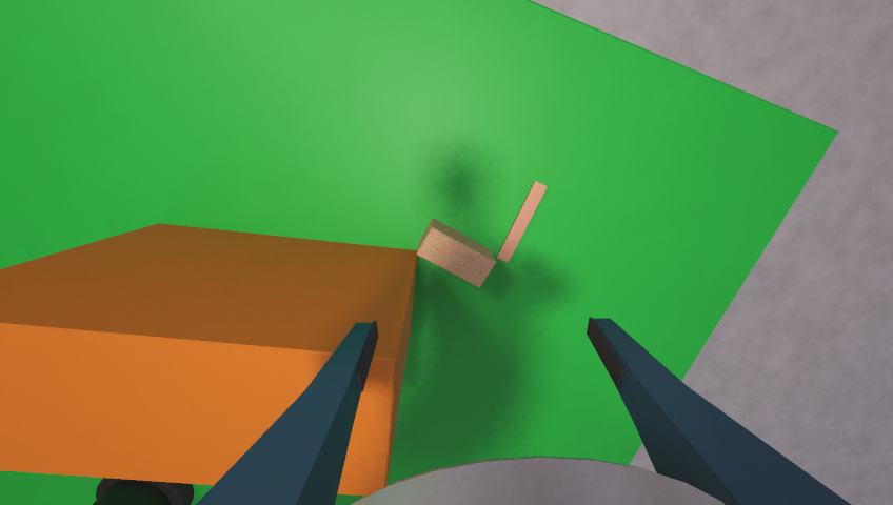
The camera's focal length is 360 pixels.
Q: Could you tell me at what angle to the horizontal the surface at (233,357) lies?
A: approximately 0 deg
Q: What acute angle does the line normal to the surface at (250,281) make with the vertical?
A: approximately 90 deg
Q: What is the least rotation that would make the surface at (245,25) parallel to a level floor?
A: approximately 0 deg
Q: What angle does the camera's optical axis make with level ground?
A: approximately 73 deg
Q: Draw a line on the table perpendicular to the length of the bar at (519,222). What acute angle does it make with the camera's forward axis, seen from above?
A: approximately 66 deg
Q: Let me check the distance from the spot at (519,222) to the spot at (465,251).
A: approximately 2.5 in
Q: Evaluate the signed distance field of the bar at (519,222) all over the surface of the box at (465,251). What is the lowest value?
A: approximately 0.3 in
